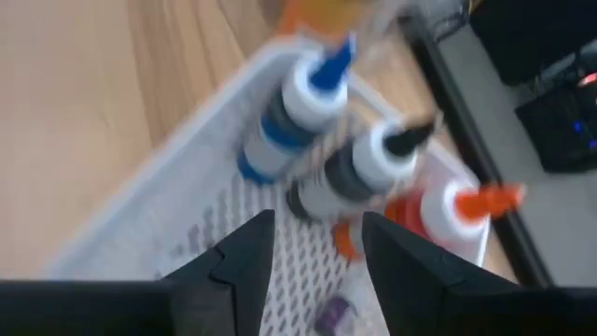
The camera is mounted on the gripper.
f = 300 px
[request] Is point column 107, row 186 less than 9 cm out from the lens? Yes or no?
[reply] no
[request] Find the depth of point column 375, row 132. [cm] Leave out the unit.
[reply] 13
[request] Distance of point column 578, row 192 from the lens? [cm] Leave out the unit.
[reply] 188
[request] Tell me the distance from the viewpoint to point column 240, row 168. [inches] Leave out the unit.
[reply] 8
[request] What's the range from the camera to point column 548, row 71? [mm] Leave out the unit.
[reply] 1825
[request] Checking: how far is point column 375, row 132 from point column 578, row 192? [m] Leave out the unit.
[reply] 2.47
